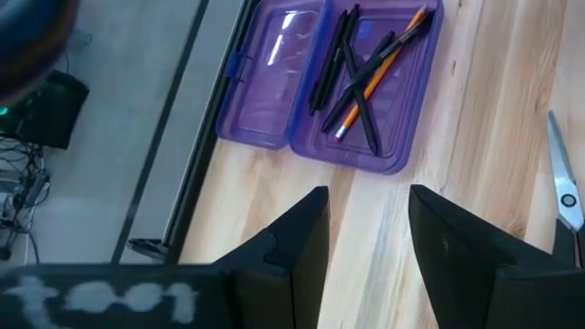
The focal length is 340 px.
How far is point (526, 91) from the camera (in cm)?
32.7
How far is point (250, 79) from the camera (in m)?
0.491
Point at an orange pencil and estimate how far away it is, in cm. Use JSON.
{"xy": [419, 15], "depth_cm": 38.4}
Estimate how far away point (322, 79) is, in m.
0.417
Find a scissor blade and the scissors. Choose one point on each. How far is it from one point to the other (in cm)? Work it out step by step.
Scissor blade: at (569, 207), depth ≈ 28.4 cm
Scissors: at (577, 251), depth ≈ 27.5 cm
Difference in the image plane ≈ 3.3 cm
Depth difference = 28.4 - 27.5 = 0.9 cm
Straight-line distance = √(difference in the image plane² + depth difference²) = √(3.3² + 0.9²) = 3.4 cm
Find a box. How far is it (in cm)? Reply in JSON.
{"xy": [264, 121], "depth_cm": 45.6}
